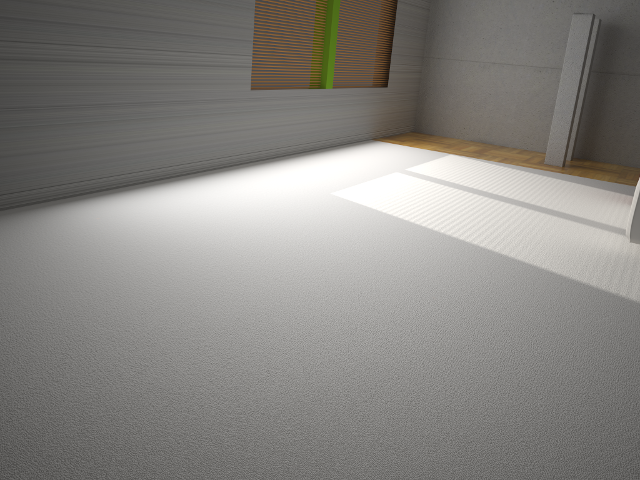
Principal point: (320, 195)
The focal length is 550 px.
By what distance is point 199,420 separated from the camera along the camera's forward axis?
1.60m

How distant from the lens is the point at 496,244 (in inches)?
135

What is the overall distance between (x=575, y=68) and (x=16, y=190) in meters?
5.59

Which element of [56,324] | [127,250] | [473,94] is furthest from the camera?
[473,94]

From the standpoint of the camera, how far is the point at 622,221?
166 inches

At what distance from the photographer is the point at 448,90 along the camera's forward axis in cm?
788

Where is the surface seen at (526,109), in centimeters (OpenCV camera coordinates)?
(275, -115, 736)

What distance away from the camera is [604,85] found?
682 centimetres

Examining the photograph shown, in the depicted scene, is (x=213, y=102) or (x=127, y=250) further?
(x=213, y=102)

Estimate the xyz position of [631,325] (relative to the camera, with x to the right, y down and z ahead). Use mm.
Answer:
(1390, 578, 2466)

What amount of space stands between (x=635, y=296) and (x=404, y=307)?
127 cm

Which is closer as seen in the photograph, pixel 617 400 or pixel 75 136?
pixel 617 400

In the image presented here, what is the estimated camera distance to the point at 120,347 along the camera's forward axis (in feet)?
6.36

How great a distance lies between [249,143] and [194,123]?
2.39 feet

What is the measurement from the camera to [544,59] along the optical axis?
714cm

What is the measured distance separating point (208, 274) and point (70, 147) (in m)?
1.55

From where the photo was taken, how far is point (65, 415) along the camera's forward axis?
5.17 feet

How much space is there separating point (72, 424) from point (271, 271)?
1273mm

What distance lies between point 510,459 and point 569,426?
0.96 ft

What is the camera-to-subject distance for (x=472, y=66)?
7641 millimetres

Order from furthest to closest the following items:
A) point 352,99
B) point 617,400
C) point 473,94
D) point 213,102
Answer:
point 473,94 > point 352,99 > point 213,102 > point 617,400

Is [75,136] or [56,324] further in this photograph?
[75,136]

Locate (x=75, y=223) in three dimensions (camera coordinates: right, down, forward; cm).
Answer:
(-138, 16, 313)
